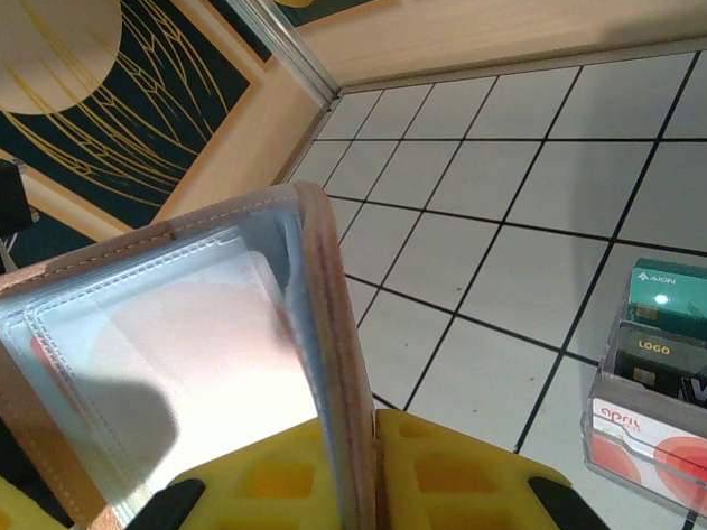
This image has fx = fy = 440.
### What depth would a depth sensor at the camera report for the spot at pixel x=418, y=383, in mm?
389 millimeters.

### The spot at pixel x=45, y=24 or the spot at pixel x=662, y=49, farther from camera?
The spot at pixel x=45, y=24.

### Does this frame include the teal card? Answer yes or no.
Yes.

